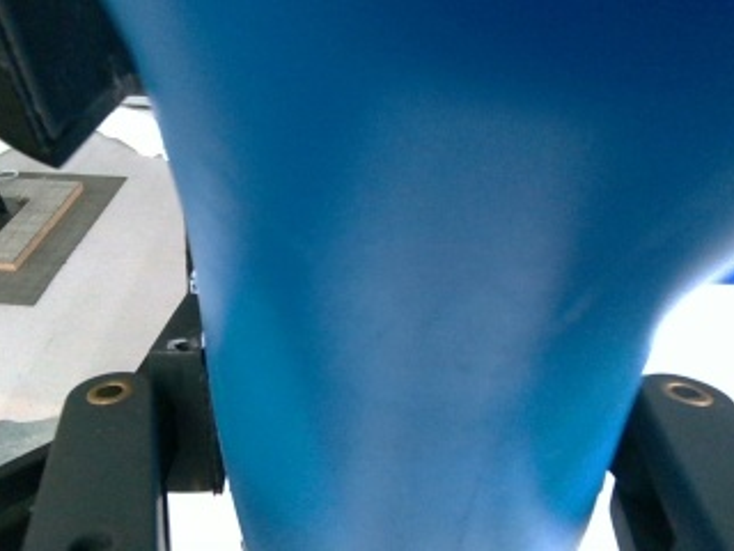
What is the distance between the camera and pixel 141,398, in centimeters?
7.1 centimeters, roughly.
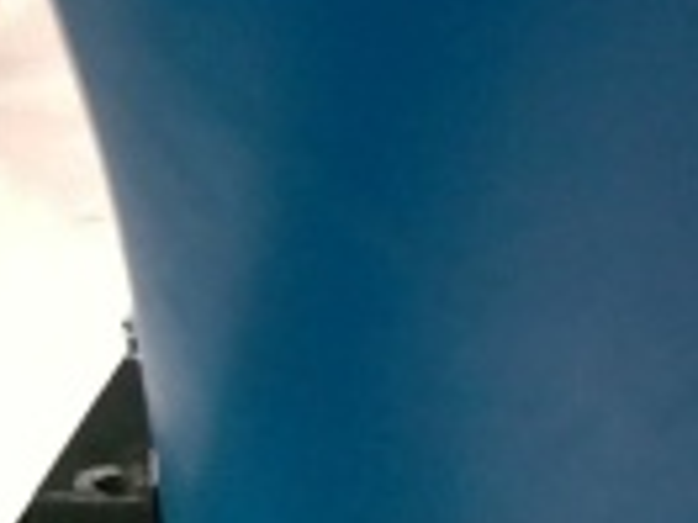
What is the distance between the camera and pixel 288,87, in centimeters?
4.6 centimeters, roughly.
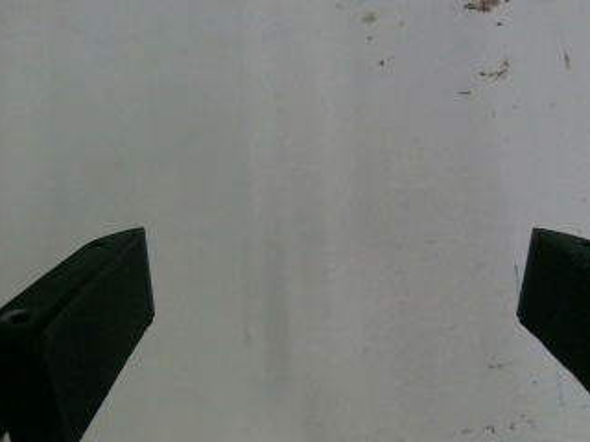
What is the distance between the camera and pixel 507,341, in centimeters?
18.0 centimeters, roughly.
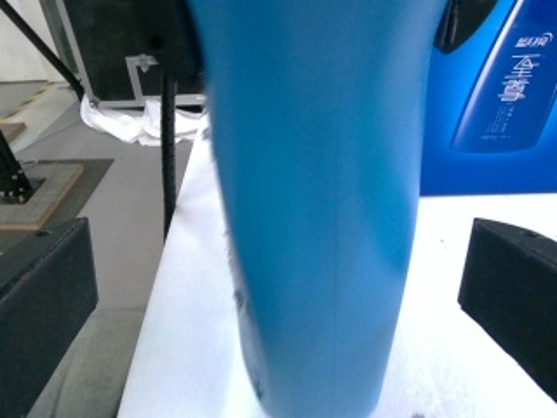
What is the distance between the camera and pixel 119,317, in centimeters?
36.4 centimeters, roughly.
